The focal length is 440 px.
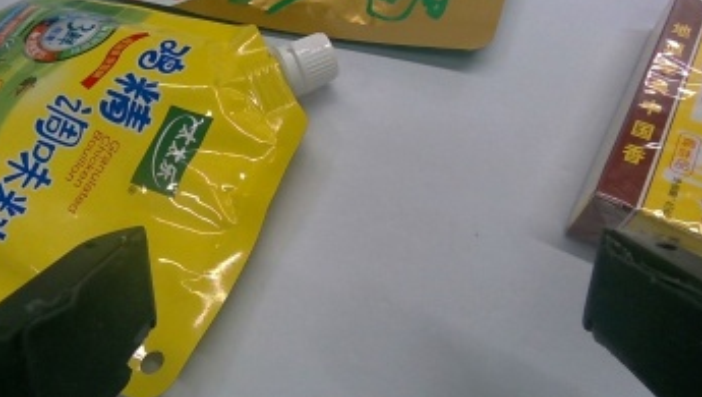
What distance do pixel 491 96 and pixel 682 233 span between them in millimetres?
88

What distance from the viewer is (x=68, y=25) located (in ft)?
0.635

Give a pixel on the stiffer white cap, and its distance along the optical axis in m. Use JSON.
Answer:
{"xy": [308, 60], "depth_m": 0.176}

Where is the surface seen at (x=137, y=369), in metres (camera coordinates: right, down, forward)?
(-0.061, 0.049, 0.121)

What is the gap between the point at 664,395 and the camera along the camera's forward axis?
0.236 ft

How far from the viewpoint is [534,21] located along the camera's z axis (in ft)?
0.696

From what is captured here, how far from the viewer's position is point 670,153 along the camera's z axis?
13.6 cm

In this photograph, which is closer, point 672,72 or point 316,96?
point 672,72

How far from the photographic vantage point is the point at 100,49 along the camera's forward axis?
0.180 meters

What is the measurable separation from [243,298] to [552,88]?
14.9 centimetres

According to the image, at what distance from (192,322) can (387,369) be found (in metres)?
0.060

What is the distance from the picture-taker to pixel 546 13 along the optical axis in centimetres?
21.5

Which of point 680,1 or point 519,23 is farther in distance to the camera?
point 519,23

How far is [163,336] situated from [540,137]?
152 millimetres

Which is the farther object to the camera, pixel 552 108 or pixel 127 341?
pixel 552 108

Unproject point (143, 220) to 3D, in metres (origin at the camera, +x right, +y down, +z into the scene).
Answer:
(-0.070, 0.008, 0.146)

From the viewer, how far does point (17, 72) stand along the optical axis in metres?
0.177

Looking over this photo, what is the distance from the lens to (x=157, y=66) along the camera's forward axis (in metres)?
0.171
